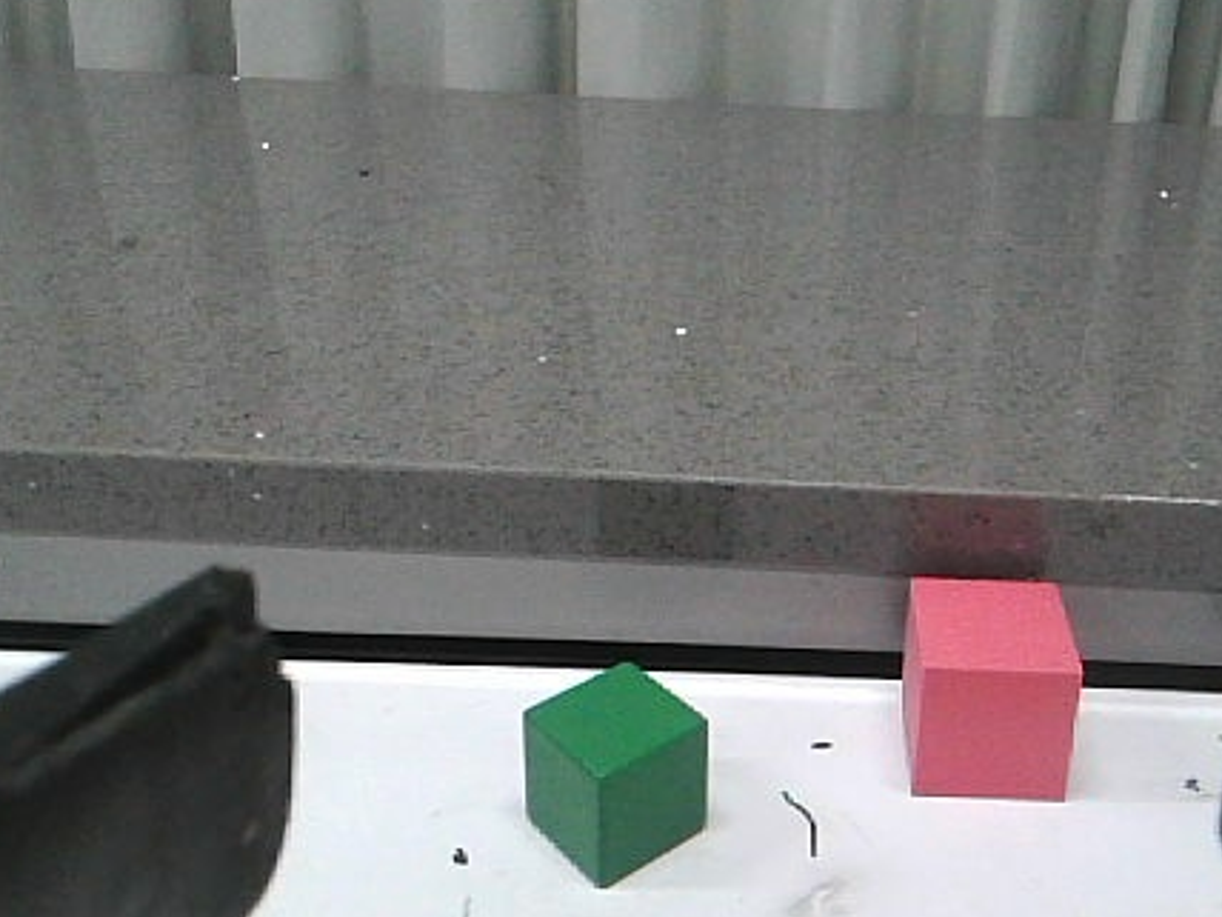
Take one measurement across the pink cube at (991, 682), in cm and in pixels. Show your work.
Physical span ≈ 8.1 cm
Opposite edges: (986, 794), (996, 580)
Span in pixels = √((996 - 986)² + (794 - 580)²) = 214 px
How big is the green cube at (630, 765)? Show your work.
Physical span ≈ 7.3 cm
Opposite edges: (529, 816), (706, 728)
Span in pixels = √((706 - 529)² + (816 - 728)²) = 198 px
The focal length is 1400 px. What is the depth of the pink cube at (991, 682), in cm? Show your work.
Depth = focal length × physical span / span in pixels = 1400 × 8.1 / 214 = 53.0 cm
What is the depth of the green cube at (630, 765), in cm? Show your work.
Depth = focal length × physical span / span in pixels = 1400 × 7.3 / 198 = 51.6 cm
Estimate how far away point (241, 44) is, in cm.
109.9
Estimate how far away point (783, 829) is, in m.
0.515
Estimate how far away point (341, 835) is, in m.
0.504
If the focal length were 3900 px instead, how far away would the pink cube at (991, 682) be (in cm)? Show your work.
Depth = focal length × physical span / span in pixels = 3900 × 8.1 / 214 = 147.6 cm
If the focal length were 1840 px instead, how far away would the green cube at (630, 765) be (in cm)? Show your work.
Depth = focal length × physical span / span in pixels = 1840 × 7.3 / 198 = 67.8 cm
